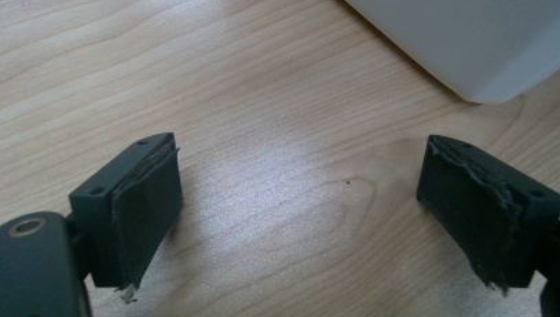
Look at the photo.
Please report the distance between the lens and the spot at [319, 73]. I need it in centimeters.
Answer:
~12.5 cm
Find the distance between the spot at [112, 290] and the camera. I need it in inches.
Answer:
~3.3 in
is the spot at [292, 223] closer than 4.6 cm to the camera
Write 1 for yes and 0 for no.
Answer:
0
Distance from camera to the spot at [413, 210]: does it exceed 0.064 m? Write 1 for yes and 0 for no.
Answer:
1
